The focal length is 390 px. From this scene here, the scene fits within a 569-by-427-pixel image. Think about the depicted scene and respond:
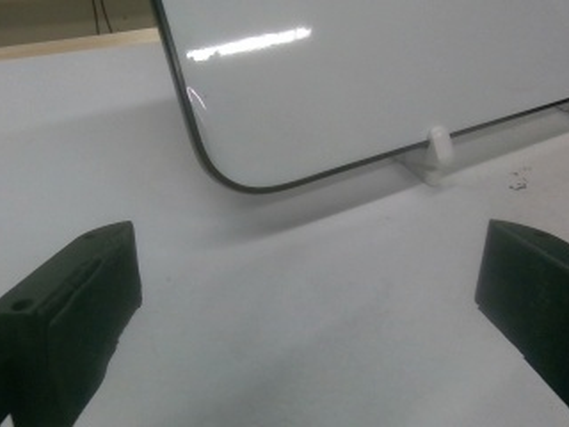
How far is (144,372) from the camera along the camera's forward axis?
0.151 meters

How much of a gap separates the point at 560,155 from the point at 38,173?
0.342 m

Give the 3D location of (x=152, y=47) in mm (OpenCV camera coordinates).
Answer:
(-124, -156, 355)

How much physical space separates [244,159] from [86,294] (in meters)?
0.120

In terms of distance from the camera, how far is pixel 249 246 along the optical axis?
19.8 centimetres

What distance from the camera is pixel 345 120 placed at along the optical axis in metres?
0.202

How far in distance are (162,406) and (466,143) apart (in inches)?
9.76

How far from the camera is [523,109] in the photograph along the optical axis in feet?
0.833

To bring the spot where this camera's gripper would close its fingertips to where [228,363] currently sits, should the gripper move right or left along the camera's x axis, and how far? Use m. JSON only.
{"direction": "left", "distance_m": 0.028}

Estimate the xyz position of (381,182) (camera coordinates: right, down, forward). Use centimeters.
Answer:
(5.9, -1.9, 23.8)

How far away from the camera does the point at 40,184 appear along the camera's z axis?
0.726 ft

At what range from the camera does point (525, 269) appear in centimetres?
7.9

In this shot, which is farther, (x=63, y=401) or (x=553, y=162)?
(x=553, y=162)

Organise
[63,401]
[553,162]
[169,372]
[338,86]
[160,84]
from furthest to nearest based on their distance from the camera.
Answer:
1. [160,84]
2. [553,162]
3. [338,86]
4. [169,372]
5. [63,401]

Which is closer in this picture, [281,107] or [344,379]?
[344,379]

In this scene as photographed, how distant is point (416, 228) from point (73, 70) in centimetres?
30.0

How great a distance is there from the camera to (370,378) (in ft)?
0.509

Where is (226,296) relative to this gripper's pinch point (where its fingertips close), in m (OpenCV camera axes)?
(-0.032, 0.031, 0.064)

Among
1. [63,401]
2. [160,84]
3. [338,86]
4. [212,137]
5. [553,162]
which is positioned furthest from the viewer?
[160,84]

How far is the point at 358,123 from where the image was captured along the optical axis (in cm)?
20.5

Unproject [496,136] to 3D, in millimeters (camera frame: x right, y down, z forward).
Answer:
(152, -56, 281)

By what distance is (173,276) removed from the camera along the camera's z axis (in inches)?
7.19

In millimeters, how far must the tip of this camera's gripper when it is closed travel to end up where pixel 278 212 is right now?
102

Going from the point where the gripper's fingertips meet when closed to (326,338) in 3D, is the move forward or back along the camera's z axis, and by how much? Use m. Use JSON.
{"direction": "forward", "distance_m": 0.052}

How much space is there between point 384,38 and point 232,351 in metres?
0.178

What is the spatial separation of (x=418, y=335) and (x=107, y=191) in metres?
0.181

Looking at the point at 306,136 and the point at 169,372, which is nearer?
the point at 169,372
